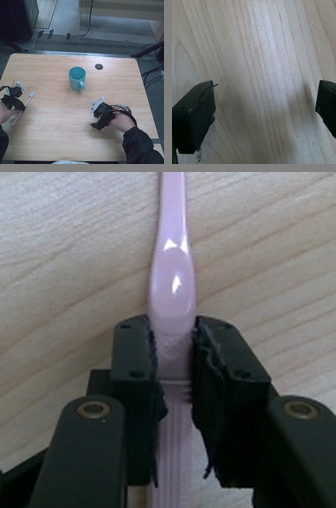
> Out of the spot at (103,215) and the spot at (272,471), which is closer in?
spot at (272,471)
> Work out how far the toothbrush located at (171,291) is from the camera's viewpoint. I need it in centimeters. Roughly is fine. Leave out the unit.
9
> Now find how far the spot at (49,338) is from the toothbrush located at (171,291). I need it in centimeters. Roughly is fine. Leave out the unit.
4
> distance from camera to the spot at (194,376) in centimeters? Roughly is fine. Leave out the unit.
9
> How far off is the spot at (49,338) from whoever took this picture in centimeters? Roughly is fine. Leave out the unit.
10
